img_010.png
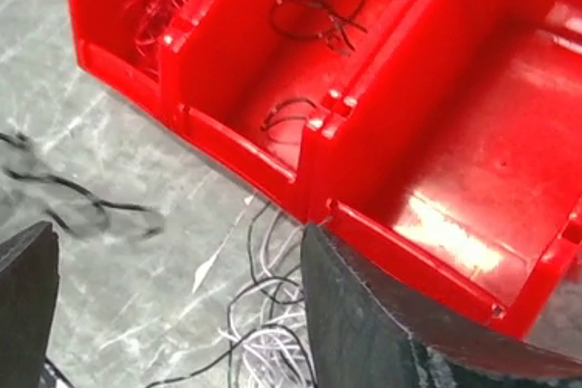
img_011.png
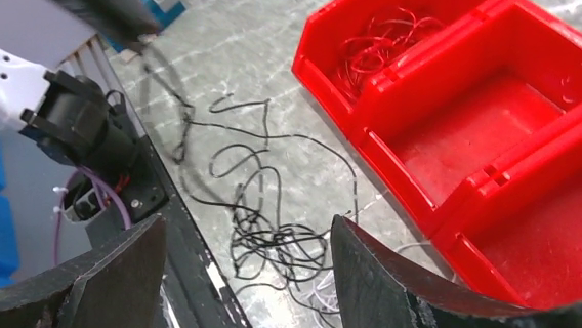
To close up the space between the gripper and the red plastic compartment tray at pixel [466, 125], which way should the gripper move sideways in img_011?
right
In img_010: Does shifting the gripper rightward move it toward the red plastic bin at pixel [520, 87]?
Yes
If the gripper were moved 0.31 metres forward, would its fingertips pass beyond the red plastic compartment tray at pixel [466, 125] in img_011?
Yes
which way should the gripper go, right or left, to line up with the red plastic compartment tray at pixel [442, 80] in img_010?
right
